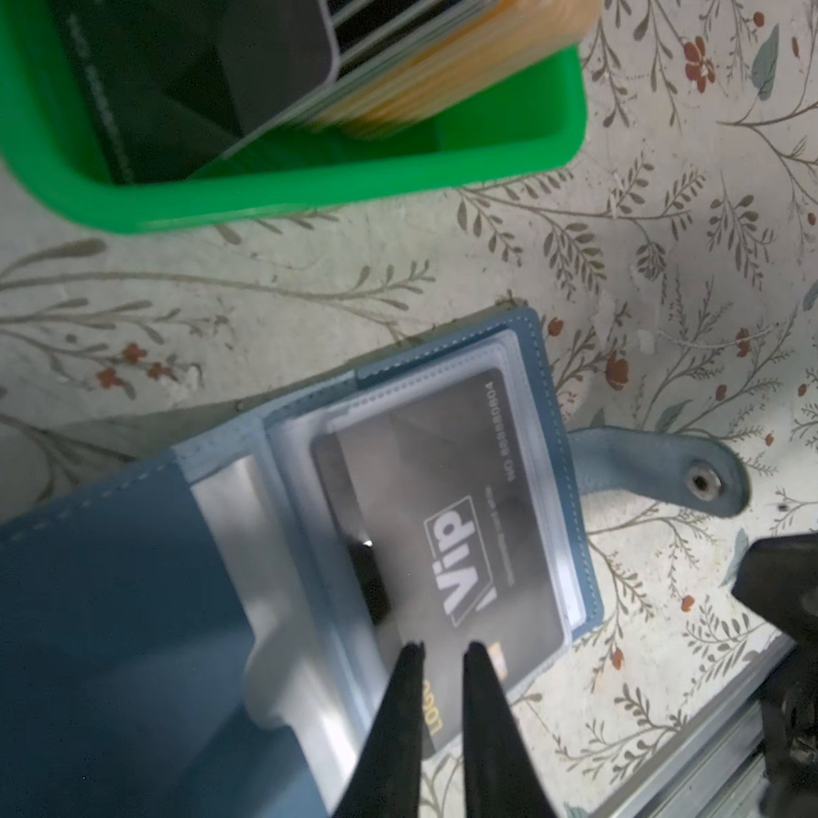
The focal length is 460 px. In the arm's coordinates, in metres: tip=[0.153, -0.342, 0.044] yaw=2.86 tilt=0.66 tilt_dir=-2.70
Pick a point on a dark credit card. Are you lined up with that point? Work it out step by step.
Dark credit card: at (425, 481)
Going straight down, the gripper lands at: (391, 626)
Error right in the picture ≈ 0.009 m
Error up in the picture ≈ 0.033 m
Picture right, in the arm's axes = (cos(yaw), sin(yaw)) = (cos(2.86), sin(2.86)) = (-0.961, 0.278)
Picture up, in the arm's axes = (-sin(yaw), cos(yaw)) = (-0.278, -0.961)
Move = error right * picture right + error up * picture up = 0.009 * (-0.961, 0.278) + 0.033 * (-0.278, -0.961) = (-0.018, -0.029) m
Goal = tip + move = (0.153, -0.342) + (-0.018, -0.029) = (0.135, -0.371) m
Distance to move = sqrt((-0.018)^2 + (-0.029)^2) = 0.034 m
Lined up (within 0.02 m)? 0.034 >= 0.02, so no
